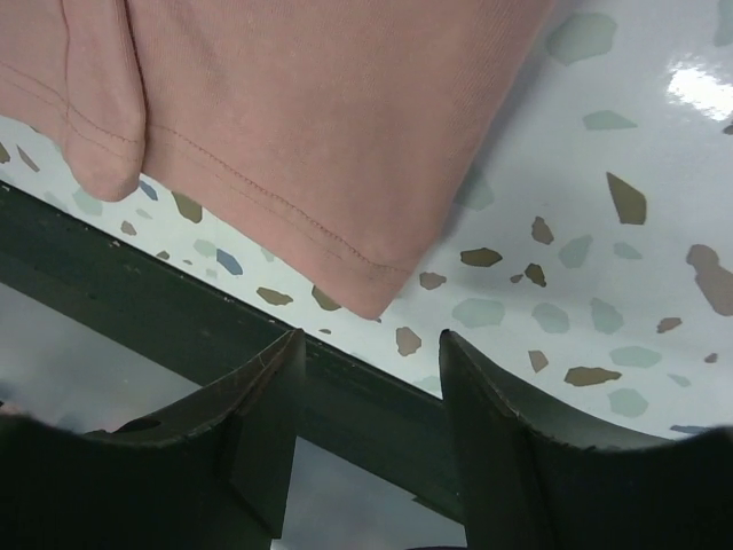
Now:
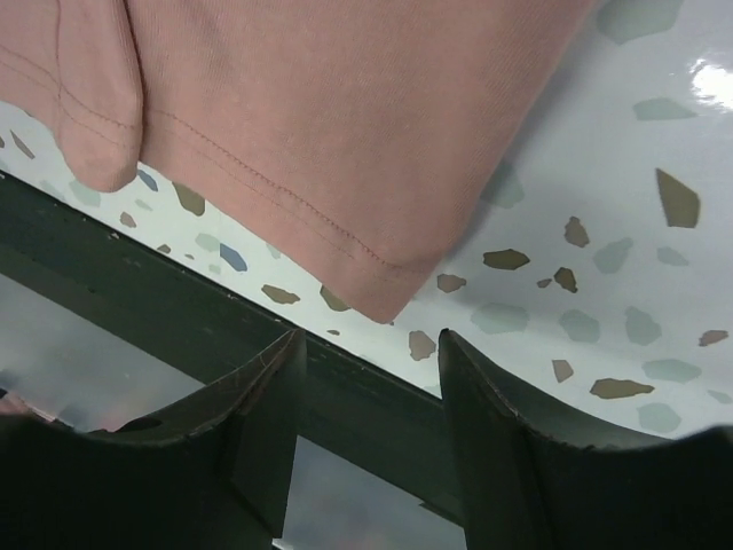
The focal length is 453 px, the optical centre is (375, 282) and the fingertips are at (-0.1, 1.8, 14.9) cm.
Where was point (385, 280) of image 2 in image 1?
[371, 279]
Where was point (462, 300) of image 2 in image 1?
[443, 296]
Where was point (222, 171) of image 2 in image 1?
[219, 180]
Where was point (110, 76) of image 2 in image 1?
[116, 95]
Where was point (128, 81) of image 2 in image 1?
[132, 101]
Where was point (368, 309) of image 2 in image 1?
[357, 308]
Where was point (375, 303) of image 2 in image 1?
[363, 301]
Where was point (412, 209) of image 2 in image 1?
[393, 212]
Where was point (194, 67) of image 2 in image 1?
[192, 87]
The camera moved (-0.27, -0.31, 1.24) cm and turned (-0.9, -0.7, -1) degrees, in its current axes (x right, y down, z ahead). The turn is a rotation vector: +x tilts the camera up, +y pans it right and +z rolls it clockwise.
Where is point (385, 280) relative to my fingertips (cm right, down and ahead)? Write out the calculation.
In image 1: (371, 279)
Lens distortion: small
Without the rotation = (371, 279) rotated by (0.9, 0.7, 1) degrees = (377, 272)
Shift in x = 377 - 385 = -8 px, too small to triangulate
Estimated depth ≈ 15.3 cm
Right of the camera = (x - centre x) × depth / focal length = (385 - 375) × 15.3 / 453 = 0.3 cm
Down from the camera = (y - centre y) × depth / focal length = (280 - 282) × 15.3 / 453 = -0.1 cm
Offset = (right, down, depth) - fingertips = (0.3, -0.1, 15.3) - (-0.1, 1.8, 14.9) = (0.4, -1.9, 0.4) cm
Between the fingers? no
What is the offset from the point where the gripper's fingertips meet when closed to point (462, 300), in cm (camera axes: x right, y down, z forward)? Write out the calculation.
In image 1: (443, 296)
Lens distortion: small
Without the rotation = (443, 296) rotated by (0.9, 0.7, 1) degrees = (448, 290)
Shift in x = 448 - 462 = -14 px
Pixels from centre = 448 - 375 = 73 px
Depth = (focal length × move right - pixels from centre × move ahead) / shift = (453 × (-0.27) - 73 × 1.24) / (-14) = (-122.31 - 90.52) / (-14) = -212.83 / (-14) = 15.2 cm
Right of the camera = (x - centre x) × depth / focal length = (462 - 375) × 15.2 / 453 = 2.9 cm
Down from the camera = (y - centre y) × depth / focal length = (300 - 282) × 15.2 / 453 = 0.6 cm
Offset = (right, down, depth) - fingertips = (2.9, 0.6, 15.2) - (-0.1, 1.8, 14.9) = (3.0, -1.2, 0.3) cm
Between the fingers? maybe
